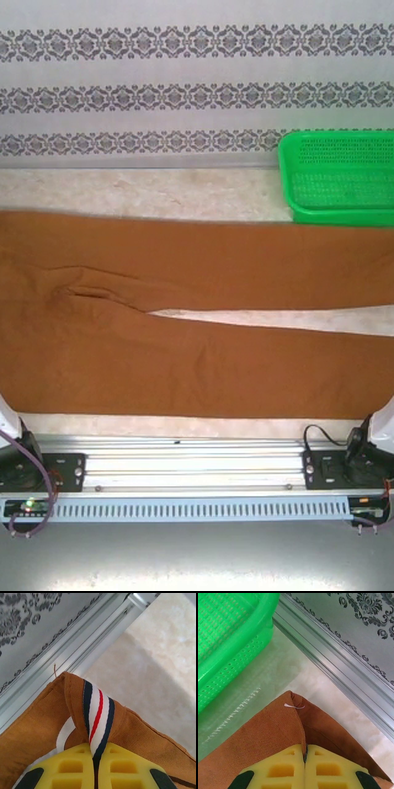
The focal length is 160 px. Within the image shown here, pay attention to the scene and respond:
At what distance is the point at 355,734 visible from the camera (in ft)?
0.681

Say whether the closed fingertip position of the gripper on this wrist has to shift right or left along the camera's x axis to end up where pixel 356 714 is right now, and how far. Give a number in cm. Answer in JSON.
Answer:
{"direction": "right", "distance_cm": 7.6}

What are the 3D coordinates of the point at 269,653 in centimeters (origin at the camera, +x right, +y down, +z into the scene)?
(-4.0, -5.6, 24.5)

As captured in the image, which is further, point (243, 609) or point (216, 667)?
point (243, 609)

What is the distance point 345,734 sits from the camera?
0.624 ft

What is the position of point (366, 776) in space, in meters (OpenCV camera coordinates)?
(0.026, 0.032, 0.057)

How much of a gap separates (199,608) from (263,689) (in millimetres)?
176

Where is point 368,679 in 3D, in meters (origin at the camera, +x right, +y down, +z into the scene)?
(0.107, -0.017, 0.230)

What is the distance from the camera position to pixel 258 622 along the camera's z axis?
5.78 inches

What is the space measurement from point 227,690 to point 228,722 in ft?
0.157

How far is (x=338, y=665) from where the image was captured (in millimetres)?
234

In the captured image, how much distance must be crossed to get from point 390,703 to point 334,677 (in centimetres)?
8.5

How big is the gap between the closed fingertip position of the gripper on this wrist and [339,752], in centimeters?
11.0

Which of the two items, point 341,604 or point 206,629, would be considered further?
point 206,629

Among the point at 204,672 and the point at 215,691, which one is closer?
the point at 204,672

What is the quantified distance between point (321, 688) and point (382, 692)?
0.087 metres

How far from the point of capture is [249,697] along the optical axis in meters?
0.241

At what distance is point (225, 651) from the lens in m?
0.149

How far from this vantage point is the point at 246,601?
251 mm

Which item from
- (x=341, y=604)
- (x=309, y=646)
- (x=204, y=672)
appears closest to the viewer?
(x=204, y=672)

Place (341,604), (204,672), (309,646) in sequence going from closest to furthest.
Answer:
(204,672) < (341,604) < (309,646)

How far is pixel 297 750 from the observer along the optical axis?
8.2 centimetres

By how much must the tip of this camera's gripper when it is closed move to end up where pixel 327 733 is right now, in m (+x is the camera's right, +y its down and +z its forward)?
(0.032, 0.014, 0.097)

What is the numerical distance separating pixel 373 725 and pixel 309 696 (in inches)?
3.67

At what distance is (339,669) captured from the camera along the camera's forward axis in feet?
0.761

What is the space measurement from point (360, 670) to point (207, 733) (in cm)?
24.9

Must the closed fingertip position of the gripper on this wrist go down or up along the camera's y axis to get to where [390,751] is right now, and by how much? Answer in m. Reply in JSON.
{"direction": "down", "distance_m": 0.041}
